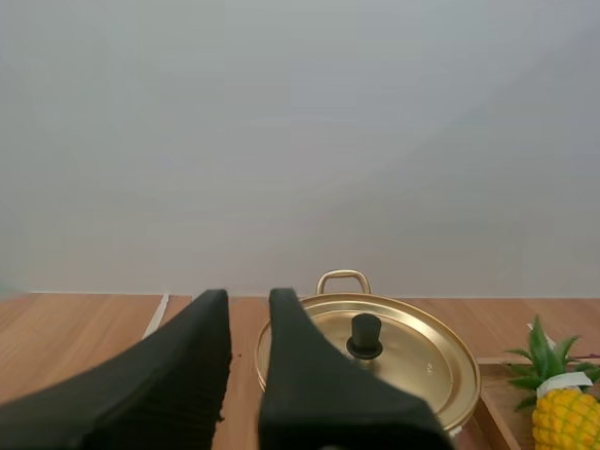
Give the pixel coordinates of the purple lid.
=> not in frame
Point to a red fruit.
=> no red fruit visible
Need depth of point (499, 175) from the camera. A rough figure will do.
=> 47 centimetres
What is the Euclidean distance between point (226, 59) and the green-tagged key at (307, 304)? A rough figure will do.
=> no green-tagged key in view
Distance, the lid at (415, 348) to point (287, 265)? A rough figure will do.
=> 23 centimetres
